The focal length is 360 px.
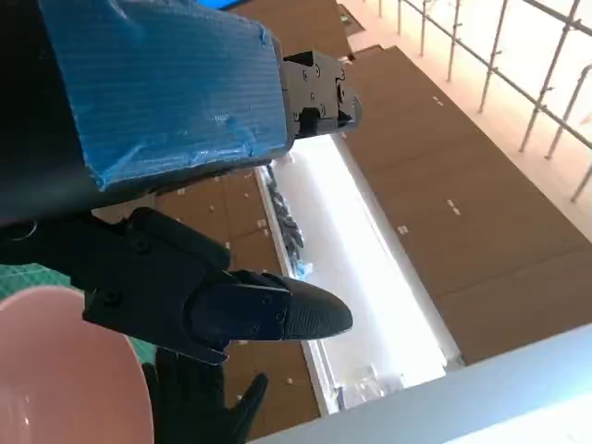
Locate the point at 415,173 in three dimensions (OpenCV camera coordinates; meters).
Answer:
(0.815, -0.343, 2.442)

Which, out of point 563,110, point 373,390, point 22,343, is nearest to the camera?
point 22,343

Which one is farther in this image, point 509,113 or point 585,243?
point 509,113

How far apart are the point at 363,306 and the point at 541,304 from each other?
0.906 m

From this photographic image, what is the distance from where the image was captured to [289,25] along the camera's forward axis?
3024 millimetres

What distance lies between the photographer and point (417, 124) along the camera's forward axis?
8.796 ft

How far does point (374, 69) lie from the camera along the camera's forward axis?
3.163m

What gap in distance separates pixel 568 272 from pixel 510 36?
2111mm

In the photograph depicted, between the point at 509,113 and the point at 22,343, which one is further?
the point at 509,113

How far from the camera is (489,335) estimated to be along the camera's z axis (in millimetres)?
1813

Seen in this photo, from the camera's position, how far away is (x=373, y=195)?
2.439m

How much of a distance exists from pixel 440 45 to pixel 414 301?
2694mm

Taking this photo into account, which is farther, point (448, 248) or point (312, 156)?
point (312, 156)

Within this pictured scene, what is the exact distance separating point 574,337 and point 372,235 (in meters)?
1.447

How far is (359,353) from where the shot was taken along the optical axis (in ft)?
6.594

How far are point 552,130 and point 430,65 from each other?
50.06 inches

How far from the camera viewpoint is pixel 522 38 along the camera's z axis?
2.853 metres

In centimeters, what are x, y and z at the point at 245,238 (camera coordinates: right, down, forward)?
(-31.8, 9.0, 235.5)

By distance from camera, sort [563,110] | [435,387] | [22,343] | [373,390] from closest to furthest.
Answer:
[22,343], [435,387], [373,390], [563,110]

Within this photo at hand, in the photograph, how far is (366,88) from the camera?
3.045 metres

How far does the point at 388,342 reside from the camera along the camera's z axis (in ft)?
6.584

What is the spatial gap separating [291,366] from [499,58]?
305.2cm

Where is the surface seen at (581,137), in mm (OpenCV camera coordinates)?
(2023, -614, 2535)
